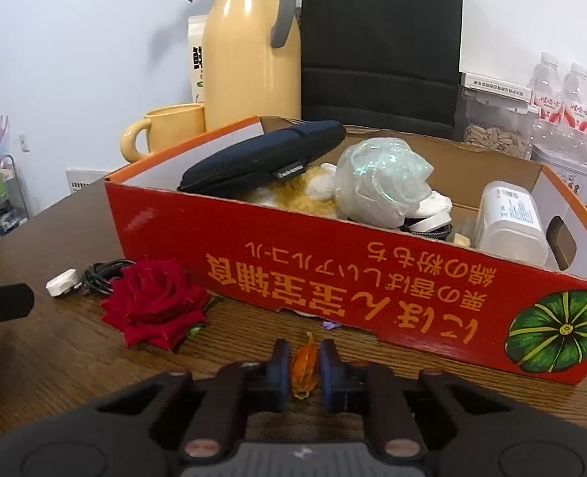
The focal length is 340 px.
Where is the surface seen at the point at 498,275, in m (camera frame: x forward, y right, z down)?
(0.128, 0.089, 0.014)

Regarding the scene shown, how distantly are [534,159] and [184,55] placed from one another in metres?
0.75

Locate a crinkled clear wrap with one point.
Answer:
[377,176]

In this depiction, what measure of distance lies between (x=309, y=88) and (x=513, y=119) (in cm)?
32.0

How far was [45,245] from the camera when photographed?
281 millimetres

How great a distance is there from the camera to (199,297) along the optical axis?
0.628 feet

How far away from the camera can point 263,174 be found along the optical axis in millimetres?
200

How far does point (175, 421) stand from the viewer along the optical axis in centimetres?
6.8

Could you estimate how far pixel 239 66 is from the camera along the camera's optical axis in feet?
1.30

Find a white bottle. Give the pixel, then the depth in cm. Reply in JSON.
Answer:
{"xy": [509, 222], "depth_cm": 16.4}

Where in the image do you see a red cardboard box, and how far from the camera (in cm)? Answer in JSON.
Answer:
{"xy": [395, 304], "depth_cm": 15.9}

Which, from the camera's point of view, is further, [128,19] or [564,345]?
[128,19]

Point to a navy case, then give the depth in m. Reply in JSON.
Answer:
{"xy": [262, 158], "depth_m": 0.195}

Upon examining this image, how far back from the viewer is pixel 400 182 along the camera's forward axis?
7.85 inches

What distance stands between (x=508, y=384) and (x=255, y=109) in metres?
0.41

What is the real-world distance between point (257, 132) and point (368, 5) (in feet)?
0.94

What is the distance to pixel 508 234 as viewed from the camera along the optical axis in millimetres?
162

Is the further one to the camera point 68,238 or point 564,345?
point 68,238

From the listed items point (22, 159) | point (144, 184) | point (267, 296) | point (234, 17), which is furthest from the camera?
point (22, 159)

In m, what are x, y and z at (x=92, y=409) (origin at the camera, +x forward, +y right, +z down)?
(0.060, -0.046, 0.037)

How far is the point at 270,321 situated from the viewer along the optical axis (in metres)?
0.19

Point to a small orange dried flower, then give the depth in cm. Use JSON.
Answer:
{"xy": [304, 368], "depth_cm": 13.7}
